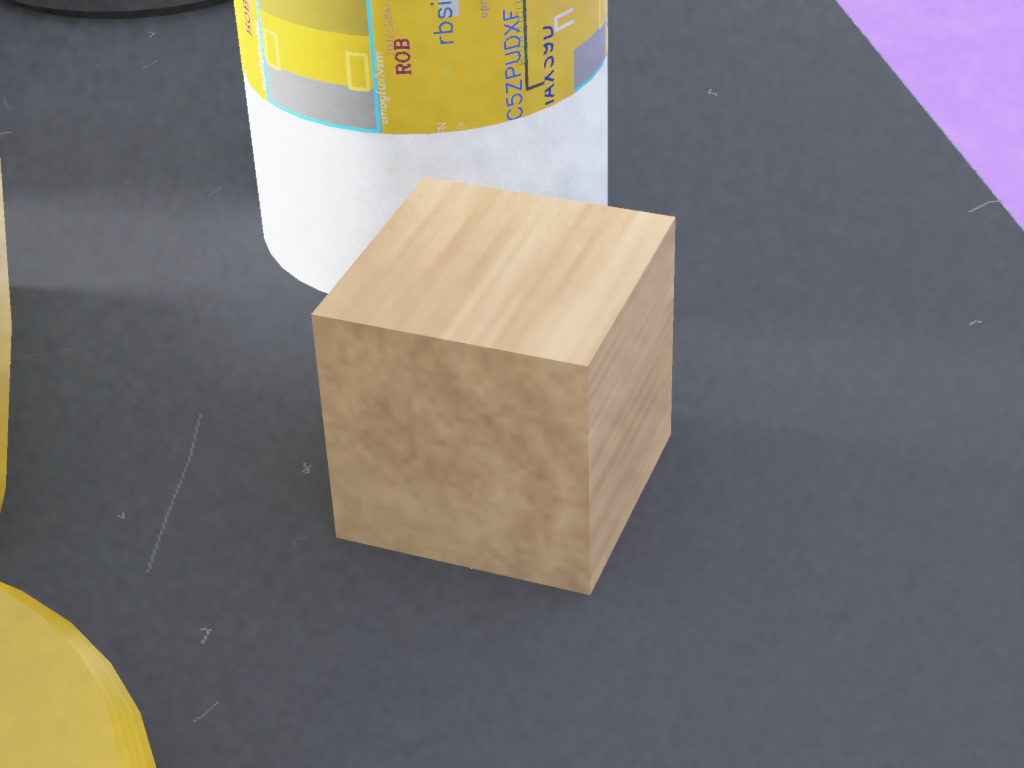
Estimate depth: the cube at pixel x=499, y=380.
293 millimetres
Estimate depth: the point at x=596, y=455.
300 millimetres
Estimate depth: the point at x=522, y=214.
323 millimetres
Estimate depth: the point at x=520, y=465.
302 millimetres
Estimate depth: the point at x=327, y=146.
368 millimetres
